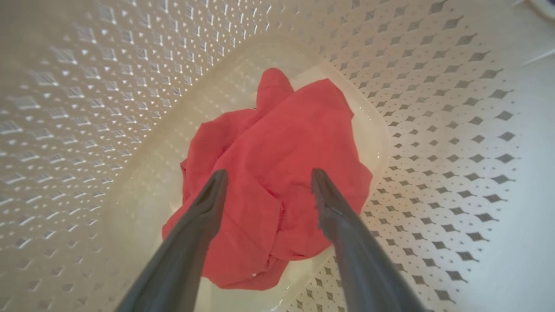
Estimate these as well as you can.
which one closer to camera, pixel (364,19) or pixel (106,233)?
Pixel (364,19).
I'm wondering how far pixel (420,120) is from pixel (461,211). (Unit: cm)
Approximately 6.8 centimetres.
Ranking pixel (420,120) and pixel (461,211) by distance from the camera, which comes out farther?
Pixel (420,120).
Tell me the distance between the camera and pixel (239,92). (Unit: cm)
Approximately 19.0 centimetres.
How far is pixel (486,51) from where the picture was taken (cm)?
Approximately 10.2 centimetres.
Looking at this photo, what's the depth of pixel (223,295) (cm)?
Approximately 19.1 centimetres.
